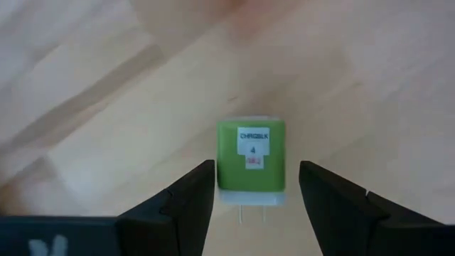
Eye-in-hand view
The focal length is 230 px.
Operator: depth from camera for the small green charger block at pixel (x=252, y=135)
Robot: Looks like 9.9 cm.
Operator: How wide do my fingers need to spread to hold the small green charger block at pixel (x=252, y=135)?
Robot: Looks like 2.9 cm.
